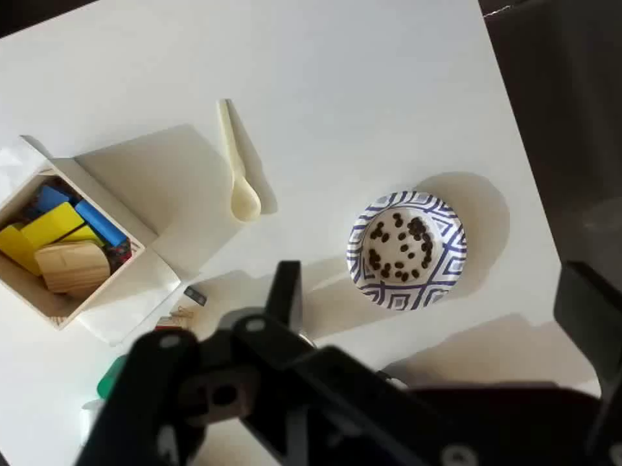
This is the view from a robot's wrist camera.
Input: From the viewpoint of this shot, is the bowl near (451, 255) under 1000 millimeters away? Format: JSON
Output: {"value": true}
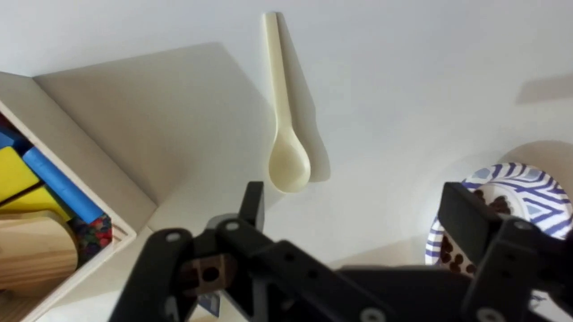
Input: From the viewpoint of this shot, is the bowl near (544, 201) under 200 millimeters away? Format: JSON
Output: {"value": false}
